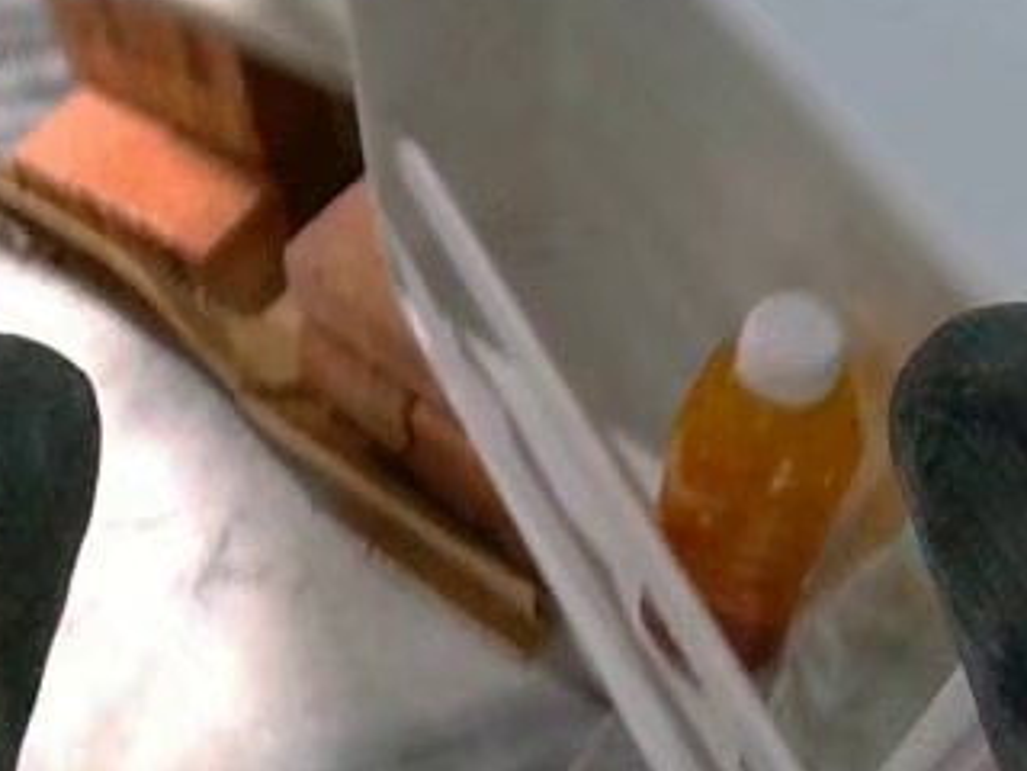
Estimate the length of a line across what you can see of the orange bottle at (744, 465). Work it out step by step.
True size ≈ 5.4 cm
Endpoints: (673, 435), (835, 504)
Apparent size = sqrt((835 - 673)^2 + (504 - 435)^2) = 176 px
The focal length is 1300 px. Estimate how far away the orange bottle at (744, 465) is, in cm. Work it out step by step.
Distance = focal length * true size / apparent size = 1300 * 5.4 / 176 = 39.9 cm
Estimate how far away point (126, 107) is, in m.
1.029
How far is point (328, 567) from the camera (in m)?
0.867
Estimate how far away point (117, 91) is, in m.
1.028
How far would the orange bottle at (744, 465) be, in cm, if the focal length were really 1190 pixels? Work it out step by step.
Distance = focal length * true size / apparent size = 1190 * 5.4 / 176 = 36.5 cm
